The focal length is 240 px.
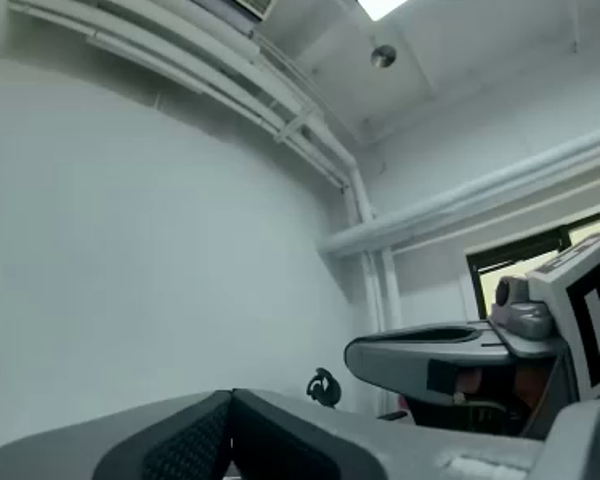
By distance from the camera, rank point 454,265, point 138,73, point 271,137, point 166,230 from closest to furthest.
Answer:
point 166,230 < point 138,73 < point 454,265 < point 271,137

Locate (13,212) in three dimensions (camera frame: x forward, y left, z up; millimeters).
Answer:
(535, 1089, 152)

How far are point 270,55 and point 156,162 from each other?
1.155 metres

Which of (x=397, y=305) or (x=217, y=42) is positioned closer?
(x=217, y=42)

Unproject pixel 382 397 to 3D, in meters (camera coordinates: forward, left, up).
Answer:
(1.857, -0.769, -1.299)

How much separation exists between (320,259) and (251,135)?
125.4 centimetres

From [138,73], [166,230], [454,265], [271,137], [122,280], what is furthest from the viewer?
[271,137]

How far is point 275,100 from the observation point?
164.4 centimetres

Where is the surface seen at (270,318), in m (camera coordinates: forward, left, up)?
(1.555, 0.184, -0.523)

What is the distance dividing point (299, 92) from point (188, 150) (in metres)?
0.917

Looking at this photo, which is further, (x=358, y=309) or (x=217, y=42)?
(x=358, y=309)

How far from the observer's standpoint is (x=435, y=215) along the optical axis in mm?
1889

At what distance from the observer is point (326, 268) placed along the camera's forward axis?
7.558ft

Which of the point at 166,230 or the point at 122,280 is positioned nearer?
the point at 122,280

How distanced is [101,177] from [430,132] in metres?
2.654

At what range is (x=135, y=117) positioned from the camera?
3.794 ft

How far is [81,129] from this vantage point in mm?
865

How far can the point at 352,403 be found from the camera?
204.8 centimetres

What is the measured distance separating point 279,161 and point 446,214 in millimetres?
1463

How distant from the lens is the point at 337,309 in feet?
7.435

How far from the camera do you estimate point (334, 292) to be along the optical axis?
7.535ft

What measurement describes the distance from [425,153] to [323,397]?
2194 mm

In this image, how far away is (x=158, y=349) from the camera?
0.902 metres
